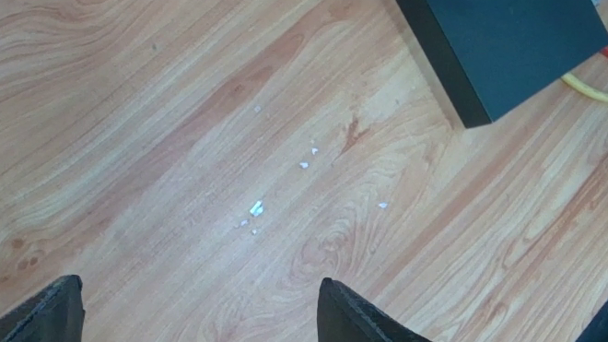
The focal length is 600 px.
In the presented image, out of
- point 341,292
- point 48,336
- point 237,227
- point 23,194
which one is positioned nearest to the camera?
point 48,336

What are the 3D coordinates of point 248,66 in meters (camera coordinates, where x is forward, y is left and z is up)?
(0.336, 0.032, 0.057)

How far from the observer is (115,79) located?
0.301 metres

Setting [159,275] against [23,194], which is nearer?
[23,194]

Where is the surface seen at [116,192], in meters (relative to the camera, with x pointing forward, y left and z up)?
(0.294, 0.095, -0.010)

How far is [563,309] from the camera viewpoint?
0.414m

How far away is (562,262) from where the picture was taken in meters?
0.418

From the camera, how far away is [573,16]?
0.401 m

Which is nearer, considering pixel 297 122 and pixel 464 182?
pixel 297 122

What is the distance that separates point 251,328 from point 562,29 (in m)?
0.260

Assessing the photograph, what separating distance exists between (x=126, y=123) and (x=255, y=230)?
0.089 m

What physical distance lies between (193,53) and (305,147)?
3.19 inches

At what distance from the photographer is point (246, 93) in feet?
1.092

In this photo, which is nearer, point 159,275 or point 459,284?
point 159,275

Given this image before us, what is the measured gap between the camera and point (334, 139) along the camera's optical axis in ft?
1.162

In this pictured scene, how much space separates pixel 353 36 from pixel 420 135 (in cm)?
7.2

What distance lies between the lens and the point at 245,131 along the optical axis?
0.330 m

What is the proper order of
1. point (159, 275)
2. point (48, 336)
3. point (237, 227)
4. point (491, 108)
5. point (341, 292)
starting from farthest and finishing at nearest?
point (491, 108) → point (237, 227) → point (159, 275) → point (341, 292) → point (48, 336)

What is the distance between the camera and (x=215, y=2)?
1.089 feet

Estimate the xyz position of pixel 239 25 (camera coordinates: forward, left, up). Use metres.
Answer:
(0.336, 0.037, 0.080)

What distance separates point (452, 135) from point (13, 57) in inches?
10.22

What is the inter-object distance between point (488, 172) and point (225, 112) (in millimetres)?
177

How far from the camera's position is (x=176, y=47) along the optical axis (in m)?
0.318
